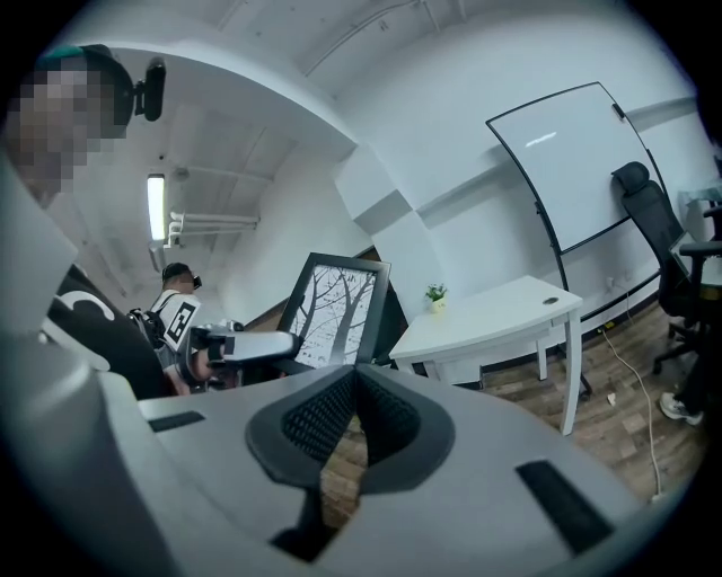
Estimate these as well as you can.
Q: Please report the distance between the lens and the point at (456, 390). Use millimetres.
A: 68 millimetres
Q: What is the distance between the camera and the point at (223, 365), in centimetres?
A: 15.5 centimetres
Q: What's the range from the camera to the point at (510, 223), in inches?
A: 37.1 inches
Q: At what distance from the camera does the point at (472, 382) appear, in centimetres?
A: 107.5 centimetres
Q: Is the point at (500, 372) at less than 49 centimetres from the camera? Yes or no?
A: No
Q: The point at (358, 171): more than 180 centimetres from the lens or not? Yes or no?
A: No
